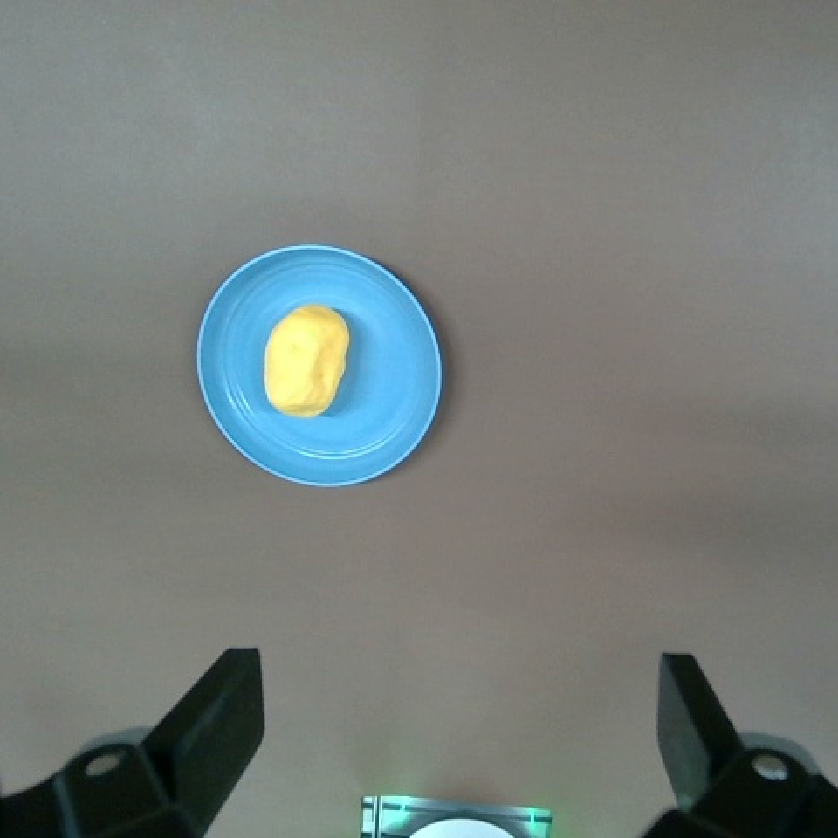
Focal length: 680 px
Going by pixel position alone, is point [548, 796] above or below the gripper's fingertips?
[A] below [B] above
[A] below

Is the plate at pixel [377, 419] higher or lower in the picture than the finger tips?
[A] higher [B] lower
[A] higher

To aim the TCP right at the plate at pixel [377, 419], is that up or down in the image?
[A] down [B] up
[B] up

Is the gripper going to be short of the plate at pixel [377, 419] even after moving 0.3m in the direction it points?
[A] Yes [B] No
[A] Yes

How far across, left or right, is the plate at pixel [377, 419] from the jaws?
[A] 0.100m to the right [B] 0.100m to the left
[B] 0.100m to the left

